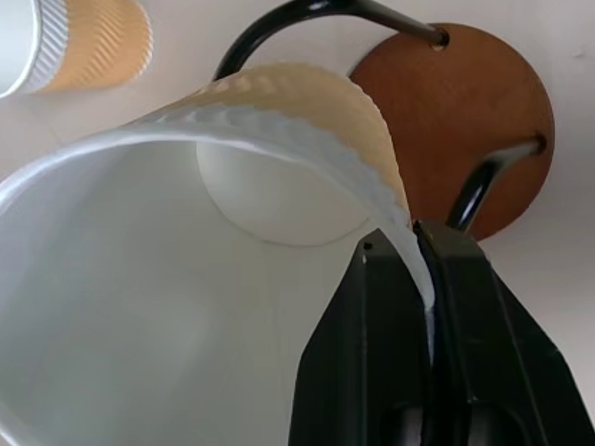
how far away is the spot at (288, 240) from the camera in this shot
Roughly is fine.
approximately 0.17 meters

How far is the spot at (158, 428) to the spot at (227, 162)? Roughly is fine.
approximately 0.08 meters

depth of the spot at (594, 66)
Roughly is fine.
approximately 0.22 meters

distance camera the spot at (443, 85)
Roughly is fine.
approximately 0.24 meters

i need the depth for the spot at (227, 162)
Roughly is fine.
approximately 0.16 meters

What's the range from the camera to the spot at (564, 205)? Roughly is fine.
approximately 0.24 meters

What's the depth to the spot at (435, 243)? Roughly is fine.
approximately 0.08 meters

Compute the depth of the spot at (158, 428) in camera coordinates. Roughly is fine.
approximately 0.10 meters

